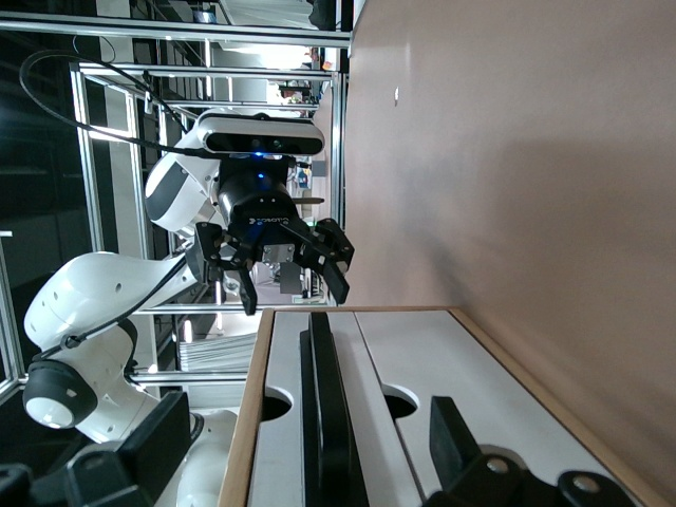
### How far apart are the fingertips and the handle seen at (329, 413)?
approximately 41 millimeters

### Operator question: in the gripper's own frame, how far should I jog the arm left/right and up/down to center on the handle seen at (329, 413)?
right 5 millimeters; down 22 millimeters

